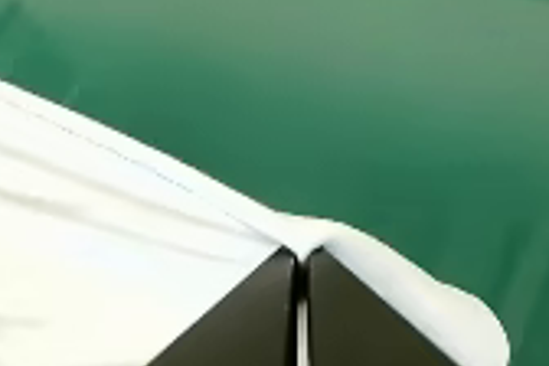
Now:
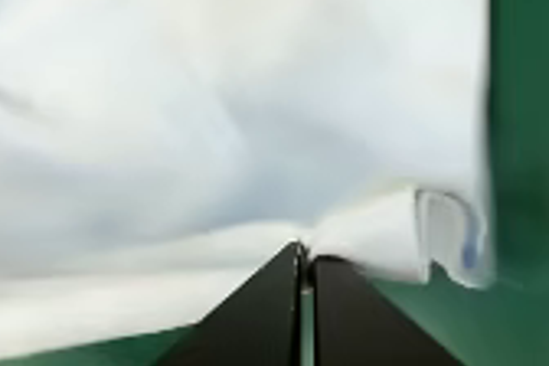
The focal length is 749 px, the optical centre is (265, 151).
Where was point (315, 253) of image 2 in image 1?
on the gripper
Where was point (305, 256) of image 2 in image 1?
on the gripper
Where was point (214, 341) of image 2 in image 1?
on the gripper
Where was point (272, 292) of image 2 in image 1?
on the gripper
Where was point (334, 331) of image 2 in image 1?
on the gripper
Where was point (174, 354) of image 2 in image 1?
on the gripper
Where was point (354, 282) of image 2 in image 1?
on the gripper
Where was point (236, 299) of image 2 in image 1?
on the gripper
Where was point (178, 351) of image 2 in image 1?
on the gripper
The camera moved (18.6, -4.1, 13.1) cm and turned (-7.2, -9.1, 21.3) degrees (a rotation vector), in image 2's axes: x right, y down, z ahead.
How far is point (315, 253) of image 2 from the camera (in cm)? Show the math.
Same point in image 1: it moves with the camera, so can't triangulate
Estimated depth ≈ 15.8 cm
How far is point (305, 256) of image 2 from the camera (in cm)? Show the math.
Same point in image 1: it moves with the camera, so can't triangulate
Estimated depth ≈ 15.7 cm
